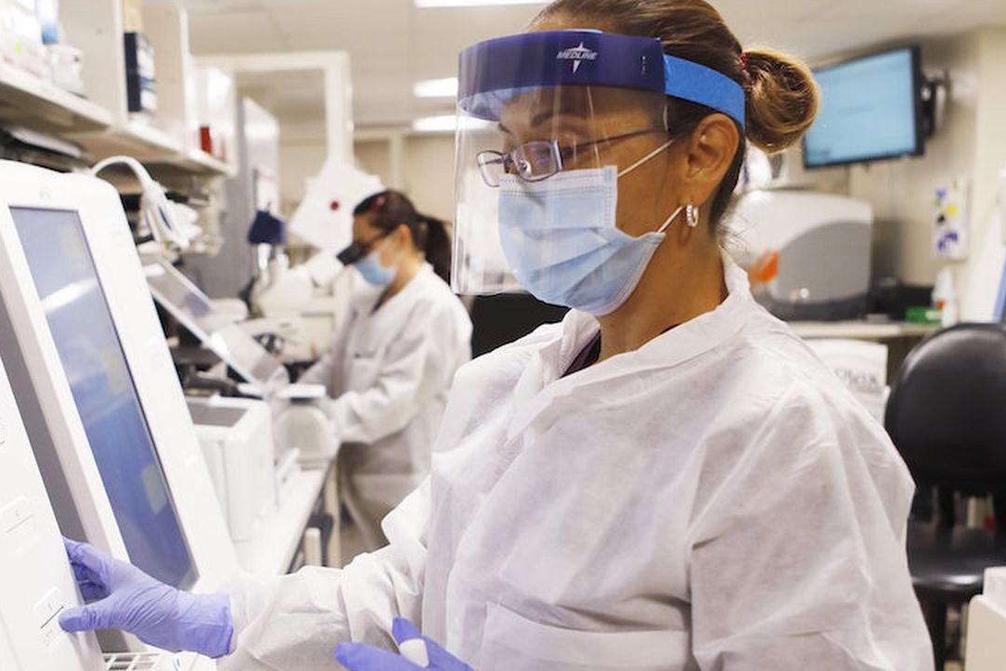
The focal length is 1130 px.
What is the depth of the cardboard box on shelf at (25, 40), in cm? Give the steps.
Edge pixels: (17, 4), (30, 72)
Physical size ≈ 10.6 cm
Apparent size = √((30 - 17)² + (72 - 4)²) = 69 px
Depth = focal length × physical size / apparent size = 1130 × 10.6 / 69 = 173.6 cm
